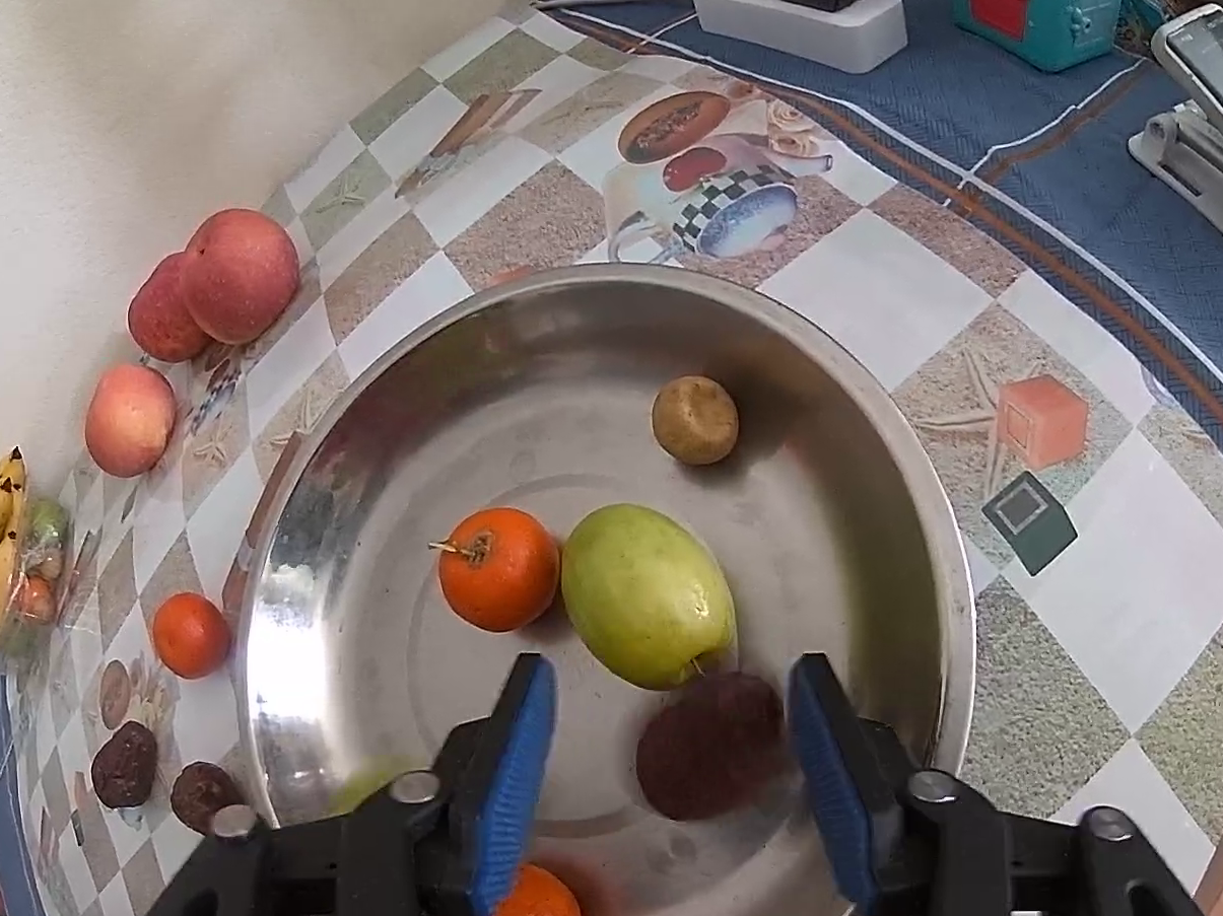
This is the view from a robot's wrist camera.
Would the green fruit located at x=644, y=593 need a longer hook than the power strip located at x=734, y=3 to pull it in to the camera? no
If you pan a magnifier downward starting at the photo's top edge, which of the green fruit located at x=644, y=593 or the power strip located at x=734, y=3 does it pass over first? the power strip
Of the power strip located at x=734, y=3 and the green fruit located at x=644, y=593, is the green fruit located at x=644, y=593 the one that isn't nearer the camera? no
